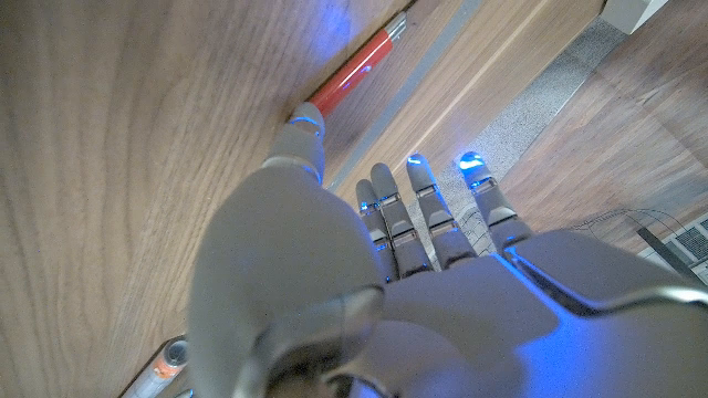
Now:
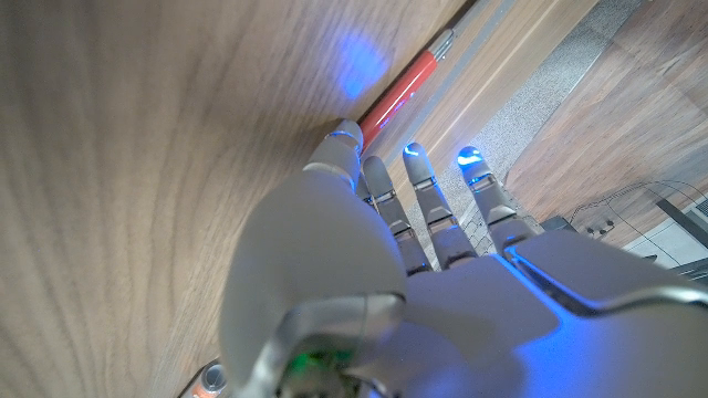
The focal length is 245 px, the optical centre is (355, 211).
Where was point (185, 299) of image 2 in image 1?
[142, 242]
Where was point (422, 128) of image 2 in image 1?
[396, 120]
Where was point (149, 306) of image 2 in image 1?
[103, 238]
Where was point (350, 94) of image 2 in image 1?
[307, 57]
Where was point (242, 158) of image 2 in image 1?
[195, 95]
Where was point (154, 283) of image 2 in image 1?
[107, 211]
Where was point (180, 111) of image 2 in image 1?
[128, 25]
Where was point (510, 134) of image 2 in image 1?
[498, 152]
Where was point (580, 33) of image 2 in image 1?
[565, 62]
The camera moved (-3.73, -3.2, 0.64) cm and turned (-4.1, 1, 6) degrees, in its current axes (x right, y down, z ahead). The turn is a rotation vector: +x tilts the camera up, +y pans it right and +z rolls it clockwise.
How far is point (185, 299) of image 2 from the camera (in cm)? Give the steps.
In image 1: (142, 242)
Lens distortion: small, but non-square pixels can throw off triangulation
Depth by eye ≈ 17.1 cm
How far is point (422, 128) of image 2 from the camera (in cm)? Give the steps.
In image 1: (396, 120)
Lens distortion: small, but non-square pixels can throw off triangulation
Depth by eye ≈ 23.7 cm
